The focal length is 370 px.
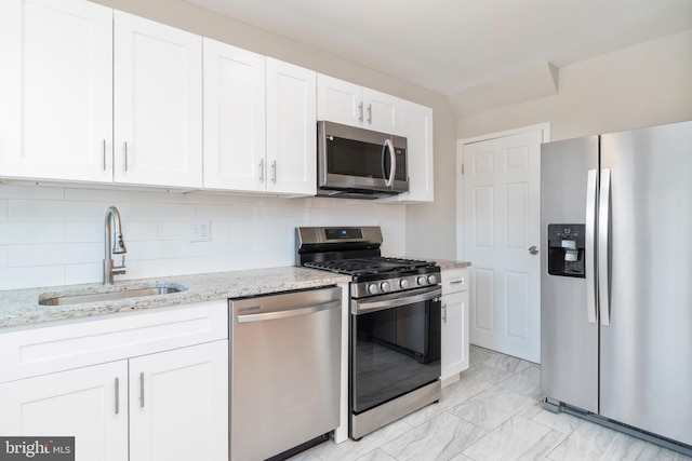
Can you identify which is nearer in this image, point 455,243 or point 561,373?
point 561,373

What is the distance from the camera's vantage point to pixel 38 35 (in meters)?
1.46

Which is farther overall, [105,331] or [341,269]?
[341,269]

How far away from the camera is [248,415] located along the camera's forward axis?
5.57ft

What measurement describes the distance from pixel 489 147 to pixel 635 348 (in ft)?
6.98

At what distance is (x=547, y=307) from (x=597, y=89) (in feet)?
5.86

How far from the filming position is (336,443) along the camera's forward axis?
2.03 metres

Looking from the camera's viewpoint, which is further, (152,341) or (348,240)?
(348,240)

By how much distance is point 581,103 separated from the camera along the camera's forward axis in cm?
295

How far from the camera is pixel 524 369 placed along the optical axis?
3102mm

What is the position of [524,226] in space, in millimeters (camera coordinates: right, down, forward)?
(1610, -39, 3303)

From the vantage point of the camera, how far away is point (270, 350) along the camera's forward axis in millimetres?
1748

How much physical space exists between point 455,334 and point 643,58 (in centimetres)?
239

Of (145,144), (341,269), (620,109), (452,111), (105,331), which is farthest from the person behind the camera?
(452,111)

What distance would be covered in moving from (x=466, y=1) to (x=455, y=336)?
7.20 ft

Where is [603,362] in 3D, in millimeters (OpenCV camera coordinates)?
(1501, 768, 2137)

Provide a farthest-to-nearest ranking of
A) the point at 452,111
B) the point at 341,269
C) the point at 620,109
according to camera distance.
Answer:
1. the point at 452,111
2. the point at 620,109
3. the point at 341,269

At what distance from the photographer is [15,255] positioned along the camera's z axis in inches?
66.9

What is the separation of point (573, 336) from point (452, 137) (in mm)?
2238

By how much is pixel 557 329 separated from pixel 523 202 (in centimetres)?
134

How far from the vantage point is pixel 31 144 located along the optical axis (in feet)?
4.76

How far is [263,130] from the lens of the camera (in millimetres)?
2080

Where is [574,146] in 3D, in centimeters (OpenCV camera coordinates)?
(139, -51, 223)
